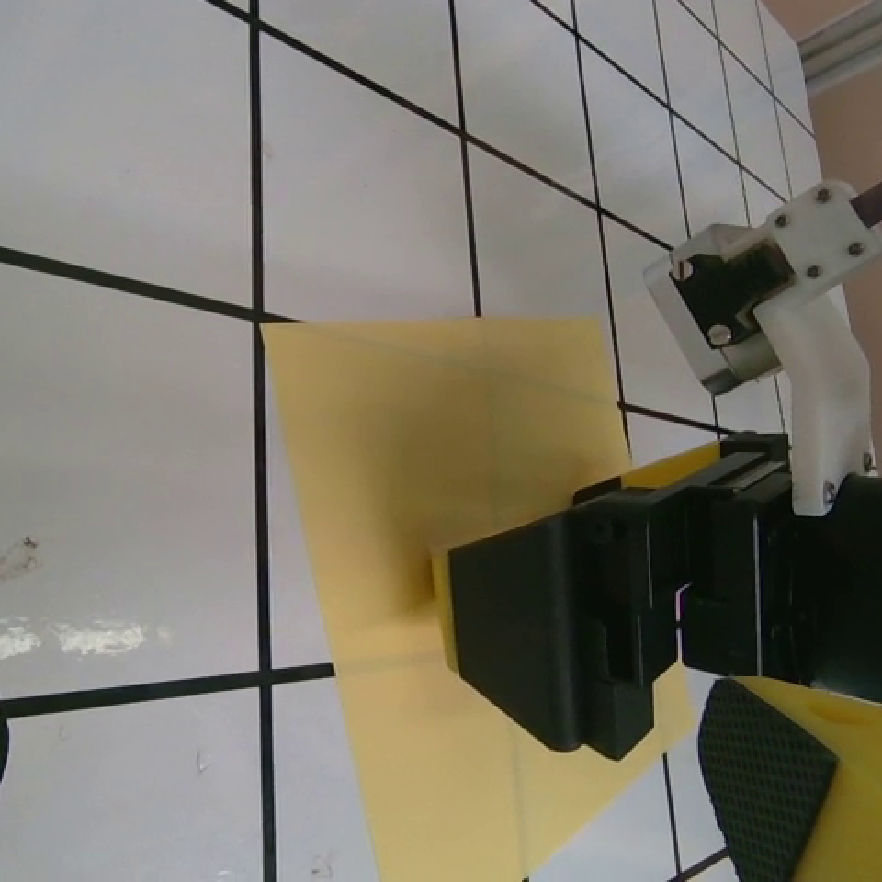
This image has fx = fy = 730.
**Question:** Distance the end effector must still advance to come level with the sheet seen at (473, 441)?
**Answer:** 16.6 cm

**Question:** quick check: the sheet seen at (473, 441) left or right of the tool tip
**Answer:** right

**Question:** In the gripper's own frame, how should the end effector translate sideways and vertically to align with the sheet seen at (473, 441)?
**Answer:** right: 4.5 cm and down: 4.3 cm

